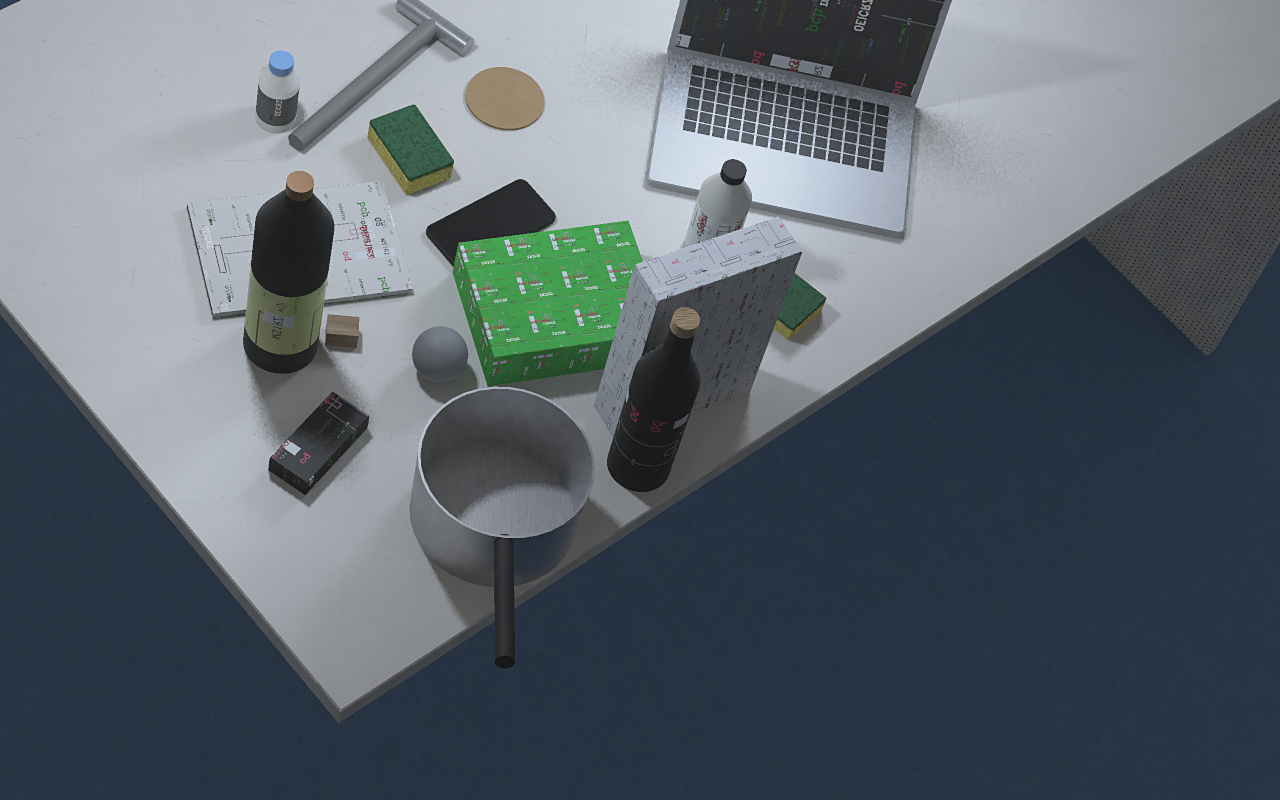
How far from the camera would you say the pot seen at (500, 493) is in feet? 10.7
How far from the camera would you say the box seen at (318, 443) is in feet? 10.6
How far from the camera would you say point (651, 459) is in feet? 10.6
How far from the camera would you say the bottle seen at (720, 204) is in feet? 11.1
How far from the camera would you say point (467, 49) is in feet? 11.8
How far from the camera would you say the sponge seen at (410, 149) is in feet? 11.4
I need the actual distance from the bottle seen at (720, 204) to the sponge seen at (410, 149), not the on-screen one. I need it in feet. 1.3
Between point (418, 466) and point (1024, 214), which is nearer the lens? point (418, 466)
